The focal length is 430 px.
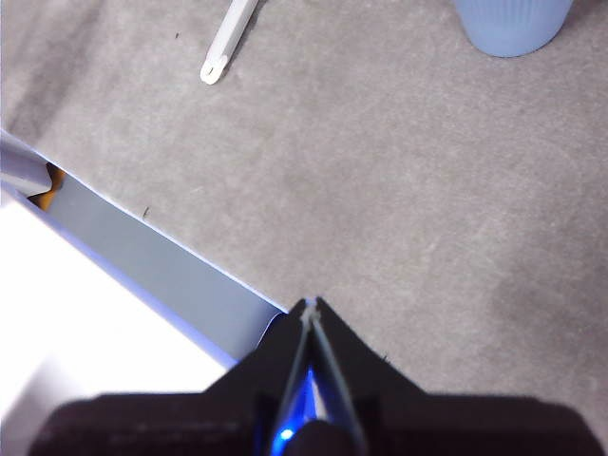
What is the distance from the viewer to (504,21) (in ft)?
0.701

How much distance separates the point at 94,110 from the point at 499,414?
17.17 inches

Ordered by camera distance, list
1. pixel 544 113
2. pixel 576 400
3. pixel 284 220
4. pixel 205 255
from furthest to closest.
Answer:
pixel 205 255 > pixel 284 220 > pixel 544 113 > pixel 576 400

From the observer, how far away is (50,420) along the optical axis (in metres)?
0.043

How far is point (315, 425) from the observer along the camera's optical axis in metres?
0.065

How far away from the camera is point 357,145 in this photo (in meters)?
0.283

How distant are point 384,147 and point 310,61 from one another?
93 millimetres

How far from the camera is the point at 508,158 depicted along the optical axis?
244mm

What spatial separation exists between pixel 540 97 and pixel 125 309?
0.317m

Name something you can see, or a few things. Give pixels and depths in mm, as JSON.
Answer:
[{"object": "cup", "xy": [513, 24], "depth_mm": 213}]

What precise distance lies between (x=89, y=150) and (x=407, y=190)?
0.293m

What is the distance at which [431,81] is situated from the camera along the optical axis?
272 millimetres

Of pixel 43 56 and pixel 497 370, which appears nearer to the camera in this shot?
pixel 497 370

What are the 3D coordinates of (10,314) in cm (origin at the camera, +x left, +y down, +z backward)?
(26.7, 7.8, -38.1)

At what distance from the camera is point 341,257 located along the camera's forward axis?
0.888ft

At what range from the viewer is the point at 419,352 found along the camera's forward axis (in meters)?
0.240

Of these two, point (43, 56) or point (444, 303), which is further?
point (43, 56)

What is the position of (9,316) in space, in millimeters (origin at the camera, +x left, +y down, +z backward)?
(269, 80, -381)
